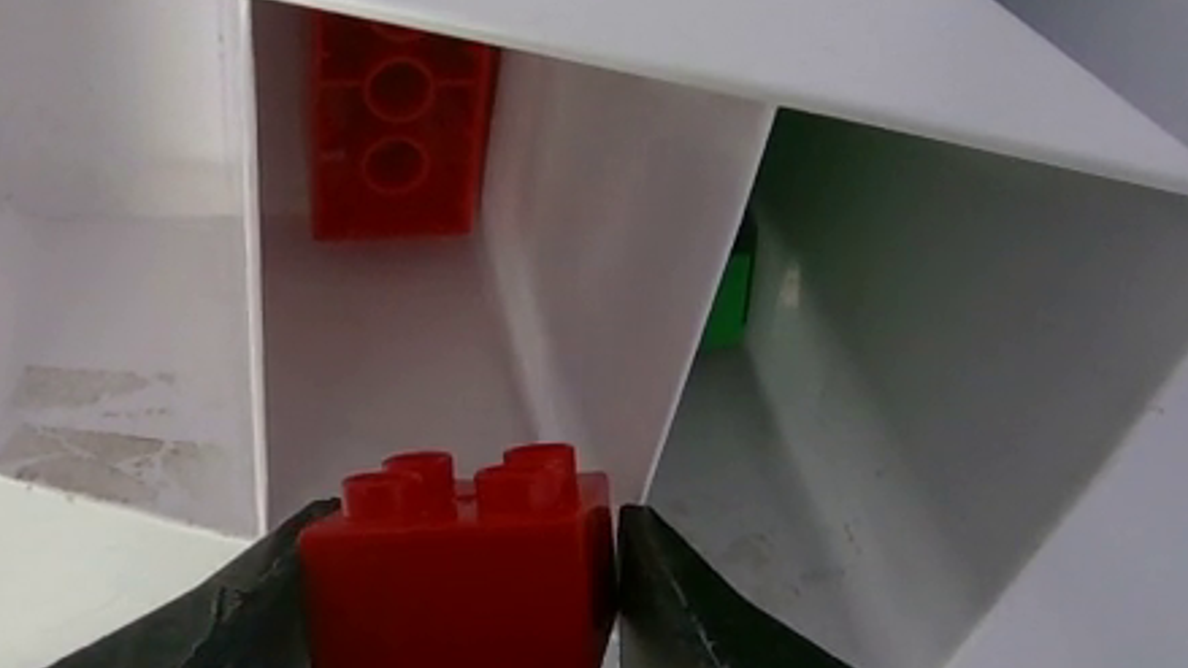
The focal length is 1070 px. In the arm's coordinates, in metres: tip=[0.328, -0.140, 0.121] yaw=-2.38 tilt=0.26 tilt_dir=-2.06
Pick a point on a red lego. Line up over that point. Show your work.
Red lego: at (401, 98)
Going straight down, the gripper lands at: (478, 523)
Offset right in the image ≈ 0.005 m, ignoring height (the point only appears left of the landing spot because of the viewpoint)
Offset up in the image ≈ 0.016 m
Image right, in the arm's axes = (cos(yaw), sin(yaw)) = (cos(-2.38), sin(-2.38)) = (-0.724, -0.690)
Image up, in the arm's axes = (-sin(yaw), cos(yaw)) = (0.690, -0.724)
Move = offset right × image right + offset up × image up = 0.005 × (-0.724, -0.690) + 0.016 × (0.690, -0.724) = (0.007, -0.015) m
Goal = tip + move = (0.328, -0.140) + (0.007, -0.015) = (0.335, -0.155) m
Length of the move = √(0.007² + (-0.015)²) = 0.017 m
Lined up before the move (within 0.02 m)? 0.017 < 0.02, so yes
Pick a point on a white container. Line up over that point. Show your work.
White container: at (58, 6)
Going straight down, the gripper lands at: (478, 523)
Offset right in the image ≈ -0.054 m
Offset up in the image ≈ 0.033 m
Image right, in the arm's axes = (cos(yaw), sin(yaw)) = (cos(-2.38), sin(-2.38)) = (-0.724, -0.690)
Image up, in the arm's axes = (-sin(yaw), cos(yaw)) = (0.690, -0.724)
Move = offset right × image right + offset up × image up = -0.054 × (-0.724, -0.690) + 0.033 × (0.690, -0.724) = (0.062, 0.013) m
Goal = tip + move = (0.328, -0.140) + (0.062, 0.013) = (0.390, -0.127) m
Length of the move = √(0.062² + 0.013²) = 0.063 m
Lined up before the move (within 0.02 m)? 0.063 ≥ 0.02, so no
